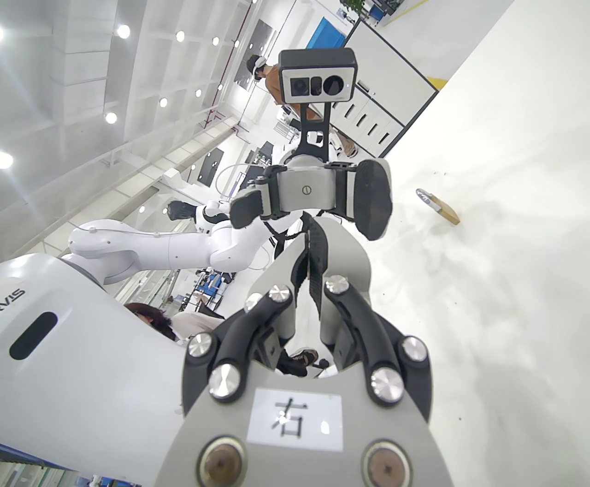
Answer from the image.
Query: Range to the point at <434, 230>?
Result: about 0.31 m
Query: I want to know how far the point at <146, 344> is from the camera.
Result: about 0.37 m
Query: Which of the point at <247, 116> or the point at <182, 47> is the shorter distance from the camera?
Result: the point at <182, 47>
Query: Can you estimate how far the point at <182, 47> is from the point at <112, 112>?
Result: about 1.86 m
Query: Find the real distance, not the image one, between the point at <434, 230> and the point at <247, 116>.
Result: about 6.91 m
Query: Please determine whether the point at <138, 149> is closer to the camera than the point at <112, 112>.
Result: no
Query: What's the 3D distance the point at <146, 344> to the point at <138, 149>?
Result: about 5.55 m
